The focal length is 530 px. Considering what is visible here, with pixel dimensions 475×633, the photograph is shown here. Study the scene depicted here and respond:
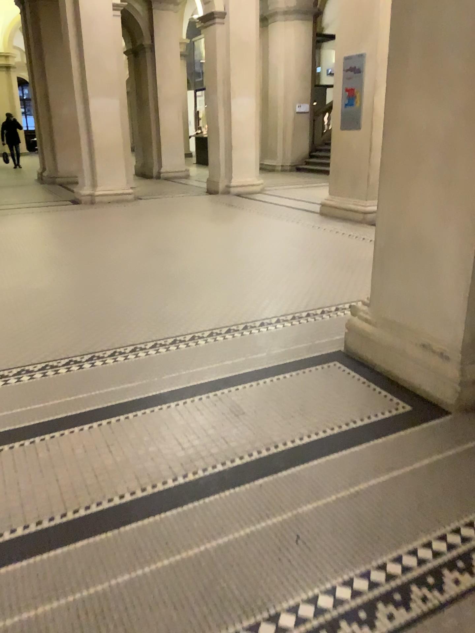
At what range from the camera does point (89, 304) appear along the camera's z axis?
12.8 feet

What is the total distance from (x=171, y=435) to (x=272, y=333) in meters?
1.27

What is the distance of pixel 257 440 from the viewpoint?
221cm

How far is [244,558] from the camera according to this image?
159cm

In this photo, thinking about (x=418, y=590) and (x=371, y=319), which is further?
(x=371, y=319)

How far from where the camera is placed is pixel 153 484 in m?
1.93

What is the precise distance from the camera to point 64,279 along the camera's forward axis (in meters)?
4.52

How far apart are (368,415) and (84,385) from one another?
1417 millimetres

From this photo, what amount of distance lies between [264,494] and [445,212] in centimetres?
144

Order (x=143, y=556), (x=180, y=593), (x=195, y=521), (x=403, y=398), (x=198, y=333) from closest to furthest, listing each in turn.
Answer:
1. (x=180, y=593)
2. (x=143, y=556)
3. (x=195, y=521)
4. (x=403, y=398)
5. (x=198, y=333)

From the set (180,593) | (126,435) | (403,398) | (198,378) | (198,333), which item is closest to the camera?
(180,593)

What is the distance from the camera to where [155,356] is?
3.05 m

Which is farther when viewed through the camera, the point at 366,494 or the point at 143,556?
the point at 366,494

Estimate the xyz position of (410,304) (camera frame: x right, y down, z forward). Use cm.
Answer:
(87, -3, 262)

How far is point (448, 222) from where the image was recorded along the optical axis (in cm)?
233

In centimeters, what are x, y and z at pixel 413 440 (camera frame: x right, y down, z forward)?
(73, 54, 219)

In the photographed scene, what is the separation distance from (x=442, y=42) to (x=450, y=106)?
266 millimetres

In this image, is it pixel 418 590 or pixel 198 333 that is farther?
pixel 198 333

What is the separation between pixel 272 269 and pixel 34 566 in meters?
3.51

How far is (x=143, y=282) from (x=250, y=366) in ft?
6.00

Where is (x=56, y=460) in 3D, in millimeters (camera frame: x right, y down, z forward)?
(-708, 593, 2076)

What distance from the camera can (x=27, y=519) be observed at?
1760mm

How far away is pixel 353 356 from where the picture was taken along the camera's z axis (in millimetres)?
3006
